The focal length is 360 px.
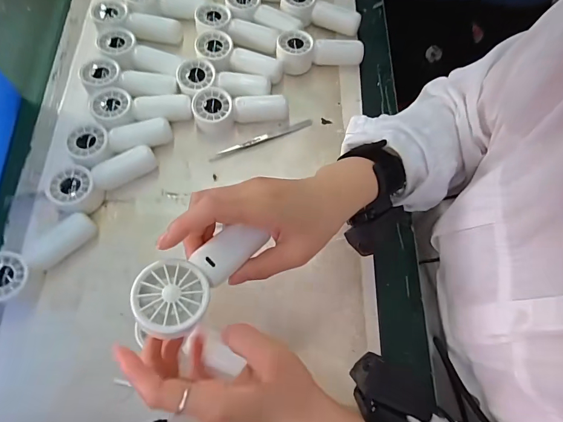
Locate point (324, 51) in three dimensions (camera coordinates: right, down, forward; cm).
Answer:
(5.5, -20.5, 45.5)

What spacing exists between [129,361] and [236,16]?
1.383 feet

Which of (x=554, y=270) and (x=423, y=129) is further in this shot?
(x=423, y=129)

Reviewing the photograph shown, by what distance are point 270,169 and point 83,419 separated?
12.09 inches

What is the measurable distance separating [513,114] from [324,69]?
25.7 cm

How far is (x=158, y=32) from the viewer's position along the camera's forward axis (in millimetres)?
477

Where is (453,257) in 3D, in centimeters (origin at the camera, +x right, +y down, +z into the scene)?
(14.9, 4.0, 30.1)

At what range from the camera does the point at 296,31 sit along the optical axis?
0.457 meters

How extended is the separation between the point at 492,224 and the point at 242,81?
0.315 meters

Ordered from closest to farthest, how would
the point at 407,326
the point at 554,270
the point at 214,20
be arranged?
the point at 554,270 → the point at 407,326 → the point at 214,20

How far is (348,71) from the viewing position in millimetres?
467

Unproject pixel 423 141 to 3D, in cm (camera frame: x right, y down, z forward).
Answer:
(12.8, -6.3, 31.8)

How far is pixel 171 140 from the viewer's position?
16.95 inches

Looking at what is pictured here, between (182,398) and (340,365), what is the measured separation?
169mm

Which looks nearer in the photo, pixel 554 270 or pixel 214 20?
pixel 554 270

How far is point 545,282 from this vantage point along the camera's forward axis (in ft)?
0.741

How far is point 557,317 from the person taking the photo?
0.694ft

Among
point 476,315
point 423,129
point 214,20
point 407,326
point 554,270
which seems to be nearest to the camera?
point 554,270

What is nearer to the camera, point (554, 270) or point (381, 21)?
point (554, 270)

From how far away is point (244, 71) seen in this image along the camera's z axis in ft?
1.457

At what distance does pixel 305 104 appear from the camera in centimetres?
45.0

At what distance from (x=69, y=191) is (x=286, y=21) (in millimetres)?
333

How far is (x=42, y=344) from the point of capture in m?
0.357
